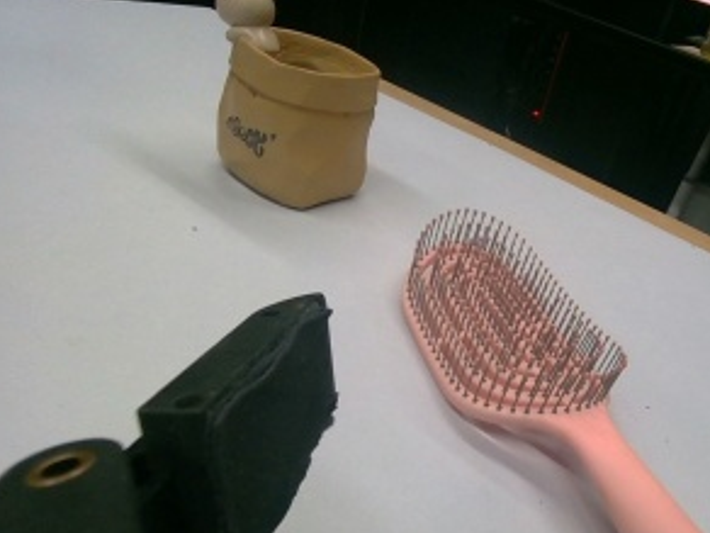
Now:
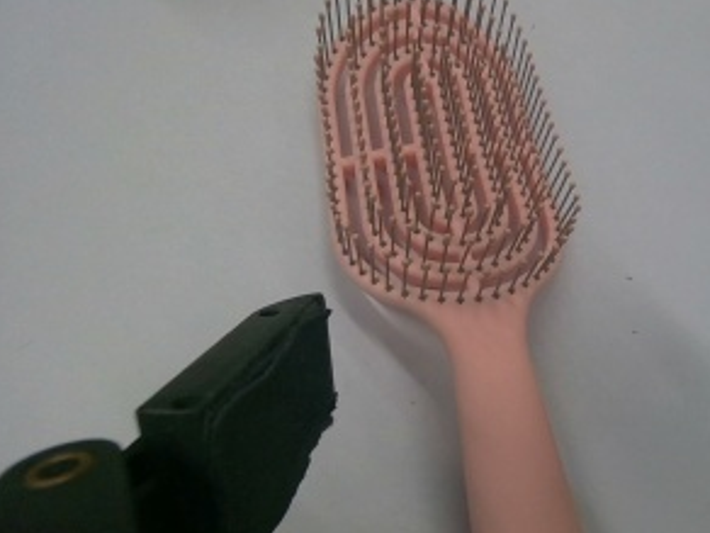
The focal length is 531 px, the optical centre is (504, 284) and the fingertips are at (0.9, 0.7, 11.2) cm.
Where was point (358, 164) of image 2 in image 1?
[449, 340]
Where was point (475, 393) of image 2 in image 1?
[603, 462]
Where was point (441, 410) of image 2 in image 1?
[564, 506]
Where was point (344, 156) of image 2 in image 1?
[436, 338]
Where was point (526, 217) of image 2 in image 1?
[578, 373]
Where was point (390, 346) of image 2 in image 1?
[508, 464]
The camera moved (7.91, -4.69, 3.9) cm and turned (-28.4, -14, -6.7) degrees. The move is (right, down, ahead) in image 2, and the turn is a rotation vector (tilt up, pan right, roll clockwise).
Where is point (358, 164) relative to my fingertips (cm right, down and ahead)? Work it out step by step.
Match in image 1: (449, 340)
Lens distortion: small
With the camera's turn undone = (449, 340) rotated by (28.4, 14, 6.7) degrees = (593, 65)
Shift in x = 593 - 358 = 235 px
Pixels from centre = 593 - 504 = 89 px
Depth = (focal length × move right - pixels from centre × move ahead) / shift = (531 × 7.91 - 89 × 3.9) / 235 = (4200.21 - 347.1) / 235 = 3853.11 / 235 = 16.4 cm
Right of the camera = (x - centre x) × depth / focal length = (358 - 504) × 16.4 / 531 = -4.5 cm
Down from the camera = (y - centre y) × depth / focal length = (164 - 284) × 16.4 / 531 = -3.7 cm
From the fingertips = (right, down, depth) - fingertips = (-4.5, -3.7, 16.4) - (0.9, 0.7, 11.2) = (-5.4, -4.4, 5.2) cm
If I closed now, would that point be between the fingertips? no
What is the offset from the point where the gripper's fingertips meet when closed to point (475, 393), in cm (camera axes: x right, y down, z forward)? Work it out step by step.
Match in image 1: (603, 462)
Lens distortion: small
With the camera's turn undone = (603, 462) rotated by (28.4, 14, 6.7) degrees = (734, 213)
Shift in x = 734 - 475 = 259 px
Pixels from centre = 734 - 504 = 230 px
Depth = (focal length × move right - pixels from centre × move ahead) / shift = (531 × 7.91 - 230 × 3.9) / 259 = (4200.21 - 897) / 259 = 3303.21 / 259 = 12.8 cm
Right of the camera = (x - centre x) × depth / focal length = (475 - 504) × 12.8 / 531 = -0.7 cm
Down from the camera = (y - centre y) × depth / focal length = (393 - 284) × 12.8 / 531 = 2.6 cm
From the fingertips = (right, down, depth) - fingertips = (-0.7, 2.6, 12.8) - (0.9, 0.7, 11.2) = (-1.6, 1.9, 1.6) cm
If I closed now, would that point be between the fingertips? no
